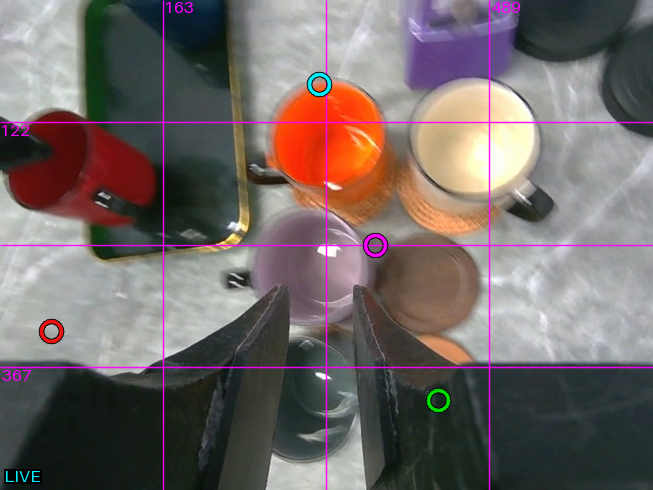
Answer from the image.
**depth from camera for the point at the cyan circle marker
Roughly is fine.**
about 31cm

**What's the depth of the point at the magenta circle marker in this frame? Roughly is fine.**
about 38cm

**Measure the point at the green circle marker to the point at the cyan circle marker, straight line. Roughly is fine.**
about 30cm

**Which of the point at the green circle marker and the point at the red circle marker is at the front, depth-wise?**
the point at the green circle marker

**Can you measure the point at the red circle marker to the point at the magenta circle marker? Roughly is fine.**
about 37cm

